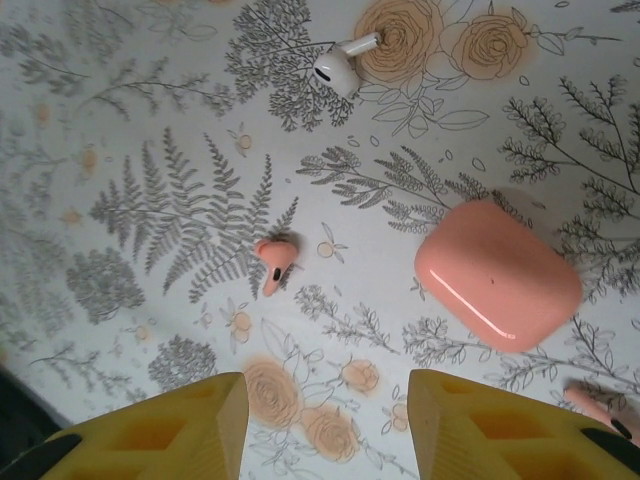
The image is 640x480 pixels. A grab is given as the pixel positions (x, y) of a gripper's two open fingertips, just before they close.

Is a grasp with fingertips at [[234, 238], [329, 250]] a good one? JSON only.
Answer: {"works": true}

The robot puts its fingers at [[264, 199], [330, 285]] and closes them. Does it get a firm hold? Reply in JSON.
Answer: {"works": false, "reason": "slips"}

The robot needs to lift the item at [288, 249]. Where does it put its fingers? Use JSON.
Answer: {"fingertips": [[245, 218], [308, 303]]}

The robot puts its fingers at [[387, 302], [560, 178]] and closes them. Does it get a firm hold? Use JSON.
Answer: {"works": true}

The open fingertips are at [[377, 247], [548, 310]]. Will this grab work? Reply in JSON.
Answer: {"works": false, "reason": "finger_hits_object"}

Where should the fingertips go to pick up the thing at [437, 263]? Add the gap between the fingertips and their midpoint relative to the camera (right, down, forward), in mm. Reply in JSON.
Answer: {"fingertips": [[437, 327], [554, 212]], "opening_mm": 67, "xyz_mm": [71, 14, 163]}

